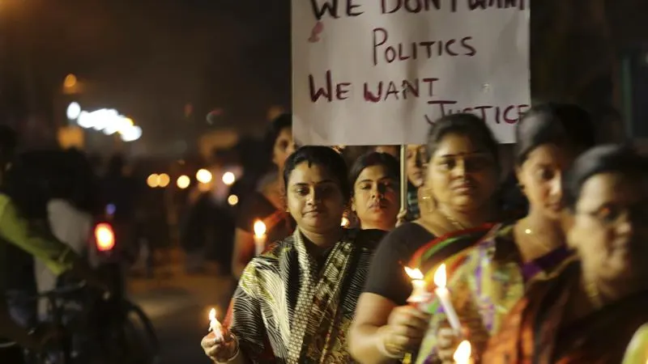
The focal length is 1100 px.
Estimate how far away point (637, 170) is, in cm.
240.6
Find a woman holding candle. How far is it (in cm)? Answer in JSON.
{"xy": [266, 198], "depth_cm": 327.7}
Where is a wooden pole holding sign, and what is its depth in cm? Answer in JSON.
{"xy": [403, 178], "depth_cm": 291.0}
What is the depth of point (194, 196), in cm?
362.8
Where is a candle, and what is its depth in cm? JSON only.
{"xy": [445, 298], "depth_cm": 230.2}
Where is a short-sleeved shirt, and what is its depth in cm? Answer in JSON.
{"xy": [396, 262], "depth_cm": 264.2}
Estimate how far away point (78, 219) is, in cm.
377.4
